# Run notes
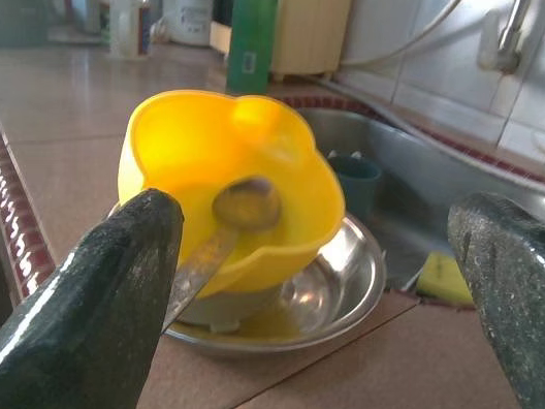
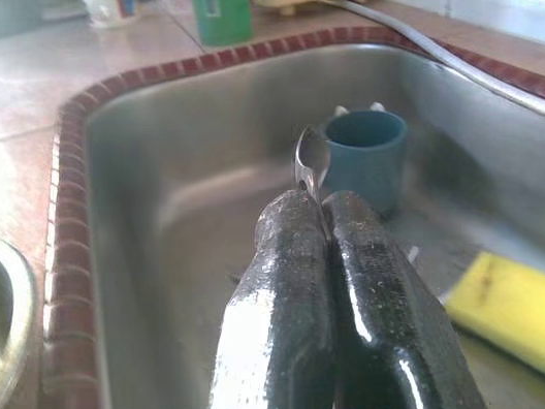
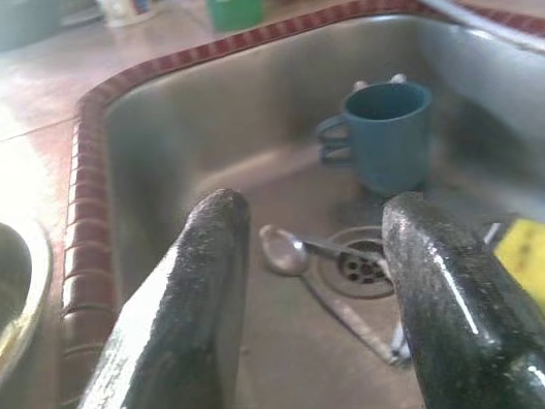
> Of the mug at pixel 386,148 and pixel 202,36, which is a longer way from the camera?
pixel 202,36
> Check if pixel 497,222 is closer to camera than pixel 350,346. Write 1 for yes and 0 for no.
0
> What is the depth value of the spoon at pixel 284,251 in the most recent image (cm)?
39.2 cm
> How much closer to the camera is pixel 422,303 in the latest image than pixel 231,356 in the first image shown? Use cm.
11.2 cm
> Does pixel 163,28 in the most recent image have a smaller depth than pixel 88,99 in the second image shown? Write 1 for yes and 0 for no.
0
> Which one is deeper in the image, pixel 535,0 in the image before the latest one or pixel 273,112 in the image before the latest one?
pixel 273,112 in the image before the latest one
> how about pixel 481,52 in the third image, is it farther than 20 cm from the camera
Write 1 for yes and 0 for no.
1
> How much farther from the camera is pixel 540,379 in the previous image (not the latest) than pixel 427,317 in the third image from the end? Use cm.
4.8 cm
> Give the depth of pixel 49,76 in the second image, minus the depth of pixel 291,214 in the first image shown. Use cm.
20.7 cm
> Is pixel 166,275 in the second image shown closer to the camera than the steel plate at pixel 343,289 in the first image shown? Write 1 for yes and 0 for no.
0
